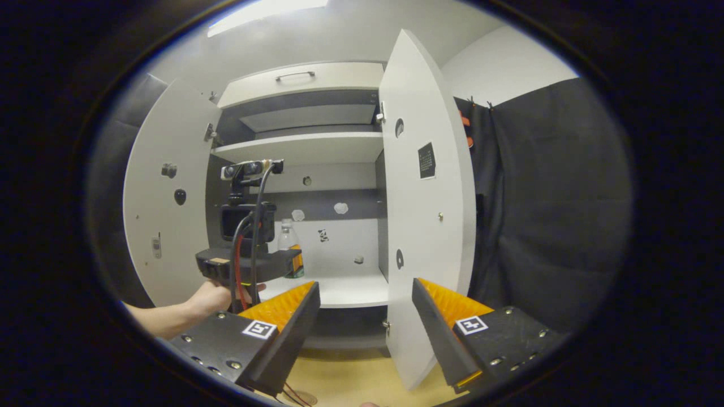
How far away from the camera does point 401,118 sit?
0.264m

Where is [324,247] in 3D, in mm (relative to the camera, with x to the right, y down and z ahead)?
(-145, 170, 667)

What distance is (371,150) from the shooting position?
52.1cm

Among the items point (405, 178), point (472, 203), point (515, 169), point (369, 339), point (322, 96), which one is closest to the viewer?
point (472, 203)

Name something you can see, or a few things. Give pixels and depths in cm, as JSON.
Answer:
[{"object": "bottle", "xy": [288, 240], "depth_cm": 64.1}]

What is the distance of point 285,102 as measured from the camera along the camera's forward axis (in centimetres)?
42.3

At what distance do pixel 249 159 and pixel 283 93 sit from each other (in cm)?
27.0

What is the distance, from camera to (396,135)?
30.5cm

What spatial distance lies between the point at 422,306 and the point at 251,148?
0.536 m

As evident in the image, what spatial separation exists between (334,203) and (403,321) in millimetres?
505

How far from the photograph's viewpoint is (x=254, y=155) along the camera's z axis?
0.477 meters

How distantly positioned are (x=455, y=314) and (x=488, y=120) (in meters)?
1.255

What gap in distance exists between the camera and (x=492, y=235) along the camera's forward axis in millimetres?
826

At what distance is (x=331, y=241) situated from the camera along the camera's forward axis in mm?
669

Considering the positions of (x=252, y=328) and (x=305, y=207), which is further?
(x=305, y=207)

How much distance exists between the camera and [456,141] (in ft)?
0.439

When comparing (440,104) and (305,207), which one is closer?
(440,104)

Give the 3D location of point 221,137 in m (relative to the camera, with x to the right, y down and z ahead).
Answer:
(-0.427, -0.244, 0.384)
